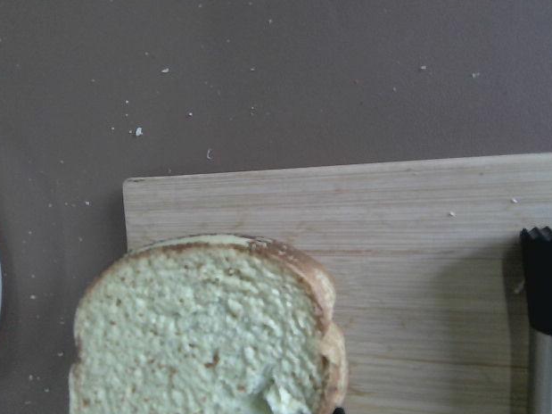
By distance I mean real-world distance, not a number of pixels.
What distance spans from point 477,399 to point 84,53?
0.269m

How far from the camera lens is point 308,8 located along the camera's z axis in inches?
7.96

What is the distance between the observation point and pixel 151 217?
0.702 feet

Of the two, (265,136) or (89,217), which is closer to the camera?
(265,136)

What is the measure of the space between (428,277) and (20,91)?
0.258 m

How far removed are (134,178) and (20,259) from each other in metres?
0.112

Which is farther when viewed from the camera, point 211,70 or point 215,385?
point 211,70

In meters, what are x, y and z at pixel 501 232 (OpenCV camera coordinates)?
(0.093, 0.010, 0.169)

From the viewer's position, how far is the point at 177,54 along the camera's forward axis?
223 mm

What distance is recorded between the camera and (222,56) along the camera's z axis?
0.216 metres

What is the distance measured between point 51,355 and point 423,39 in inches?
11.00

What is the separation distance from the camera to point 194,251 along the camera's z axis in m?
0.137

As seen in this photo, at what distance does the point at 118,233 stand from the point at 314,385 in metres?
0.159

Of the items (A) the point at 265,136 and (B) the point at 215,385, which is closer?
(B) the point at 215,385

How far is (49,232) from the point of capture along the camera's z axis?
0.255 m

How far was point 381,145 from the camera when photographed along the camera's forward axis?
196 millimetres

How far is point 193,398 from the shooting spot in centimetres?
13.5

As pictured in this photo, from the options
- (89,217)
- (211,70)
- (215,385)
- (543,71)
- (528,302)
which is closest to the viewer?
(215,385)

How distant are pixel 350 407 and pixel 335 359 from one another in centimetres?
7.8

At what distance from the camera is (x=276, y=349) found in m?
0.130

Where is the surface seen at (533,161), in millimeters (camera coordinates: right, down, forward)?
(103, -18, 164)

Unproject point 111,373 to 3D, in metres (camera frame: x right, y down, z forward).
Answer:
(-0.057, 0.058, 0.144)

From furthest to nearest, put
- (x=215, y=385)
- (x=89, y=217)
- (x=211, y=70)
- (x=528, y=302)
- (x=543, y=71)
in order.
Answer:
1. (x=89, y=217)
2. (x=211, y=70)
3. (x=543, y=71)
4. (x=528, y=302)
5. (x=215, y=385)
